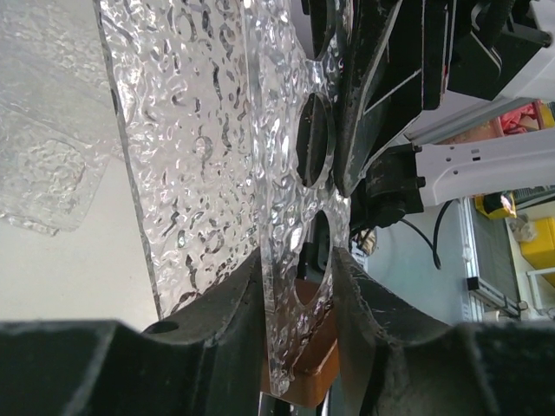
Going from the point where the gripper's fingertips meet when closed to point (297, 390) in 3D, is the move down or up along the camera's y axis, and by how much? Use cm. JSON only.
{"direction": "down", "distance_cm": 4.9}

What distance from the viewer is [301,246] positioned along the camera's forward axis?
0.134 metres

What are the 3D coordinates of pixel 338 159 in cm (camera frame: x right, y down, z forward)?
(2.5, -1.9, 14.8)

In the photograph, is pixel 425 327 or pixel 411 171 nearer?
pixel 425 327

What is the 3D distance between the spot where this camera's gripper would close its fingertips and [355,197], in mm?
354

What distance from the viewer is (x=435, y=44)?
172 millimetres

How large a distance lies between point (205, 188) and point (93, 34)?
1.007ft

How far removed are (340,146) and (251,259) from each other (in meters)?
0.059

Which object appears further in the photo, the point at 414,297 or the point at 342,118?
the point at 414,297

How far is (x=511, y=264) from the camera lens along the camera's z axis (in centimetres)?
369.7

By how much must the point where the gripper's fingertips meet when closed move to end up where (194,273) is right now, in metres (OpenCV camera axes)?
(-0.046, 0.011, 0.018)

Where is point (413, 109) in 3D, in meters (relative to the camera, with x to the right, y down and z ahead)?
(0.069, -0.050, 0.185)

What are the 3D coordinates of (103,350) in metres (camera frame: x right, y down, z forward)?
(-0.015, 0.013, 0.034)

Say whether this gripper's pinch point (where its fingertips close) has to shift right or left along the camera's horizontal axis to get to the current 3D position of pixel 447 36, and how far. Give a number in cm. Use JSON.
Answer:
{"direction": "right", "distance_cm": 7.4}

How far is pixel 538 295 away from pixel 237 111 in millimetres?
4633

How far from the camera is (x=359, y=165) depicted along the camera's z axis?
0.520ft

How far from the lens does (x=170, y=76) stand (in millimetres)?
141

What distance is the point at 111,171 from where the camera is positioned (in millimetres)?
349

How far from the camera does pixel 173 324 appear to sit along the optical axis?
75 millimetres

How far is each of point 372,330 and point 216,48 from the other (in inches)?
5.04

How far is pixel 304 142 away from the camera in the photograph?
0.423 feet

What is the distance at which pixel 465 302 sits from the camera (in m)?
0.780

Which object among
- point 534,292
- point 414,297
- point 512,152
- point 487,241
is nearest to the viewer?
point 512,152

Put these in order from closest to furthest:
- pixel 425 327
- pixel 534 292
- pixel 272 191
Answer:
1. pixel 425 327
2. pixel 272 191
3. pixel 534 292

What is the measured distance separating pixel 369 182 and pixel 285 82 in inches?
14.21

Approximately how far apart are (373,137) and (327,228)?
0.050m
